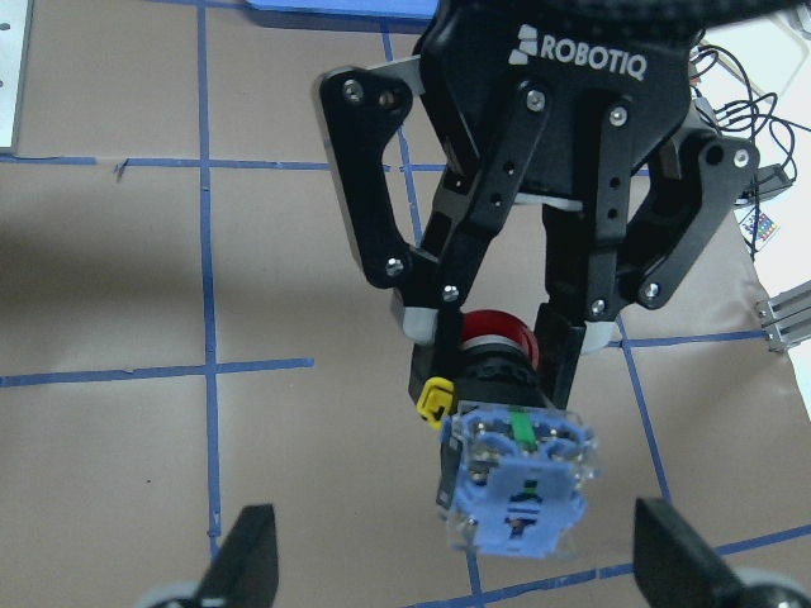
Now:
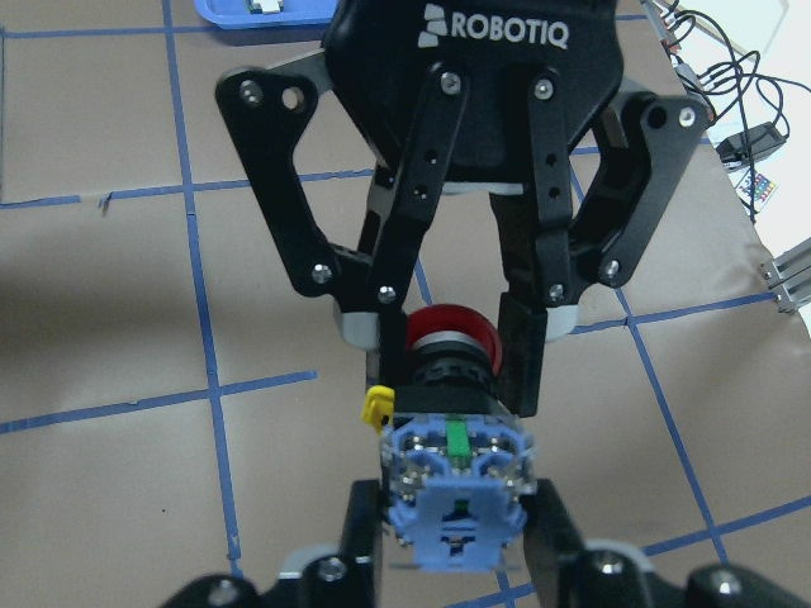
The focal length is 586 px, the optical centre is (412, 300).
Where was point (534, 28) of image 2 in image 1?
moved
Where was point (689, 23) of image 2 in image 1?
[712, 58]
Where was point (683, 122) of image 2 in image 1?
[737, 162]
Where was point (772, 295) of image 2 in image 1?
[764, 334]
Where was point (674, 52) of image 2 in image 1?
[694, 85]
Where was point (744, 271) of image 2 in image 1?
[739, 308]
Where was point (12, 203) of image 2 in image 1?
[26, 158]
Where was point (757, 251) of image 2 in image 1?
[754, 289]
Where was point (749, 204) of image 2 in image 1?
[750, 242]
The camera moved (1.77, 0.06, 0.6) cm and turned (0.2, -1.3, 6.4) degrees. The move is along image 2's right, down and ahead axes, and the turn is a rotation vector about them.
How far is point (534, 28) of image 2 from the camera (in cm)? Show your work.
Same point in image 1: it moved, so can't triangulate
Estimated depth ~ 15.1 cm
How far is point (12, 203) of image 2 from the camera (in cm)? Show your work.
Same point in image 1: (26, 158)
Lens distortion: small
Corrected for the turn = (26, 158) rotated by (-0.2, 1.3, -6.4) degrees = (32, 205)
Disparity in x = 32 - 12 = 20 px
Pixels from centre = 32 - 412 = -380 px
Depth = (focal length * move right - pixels from centre * move ahead) / disparity = (586 * 1.77 - (-380) * 0.6) / 20 = (1037.22 - (-228)) / 20 = 1265.22 / 20 = 63.3 cm
